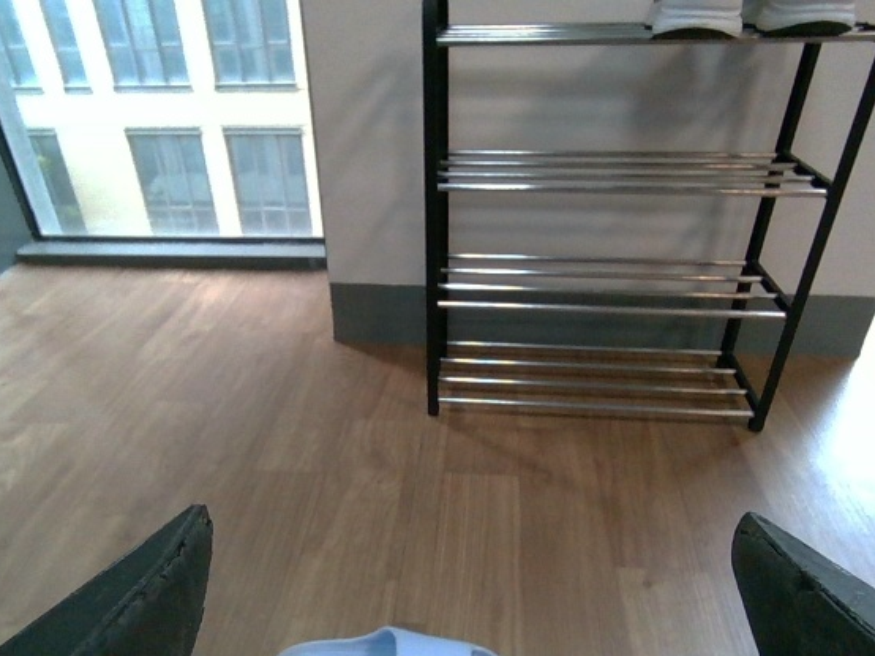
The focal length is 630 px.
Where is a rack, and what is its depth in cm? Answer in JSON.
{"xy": [676, 383], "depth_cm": 107.9}
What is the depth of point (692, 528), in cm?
78.9
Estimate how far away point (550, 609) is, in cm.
69.5
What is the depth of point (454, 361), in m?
1.085
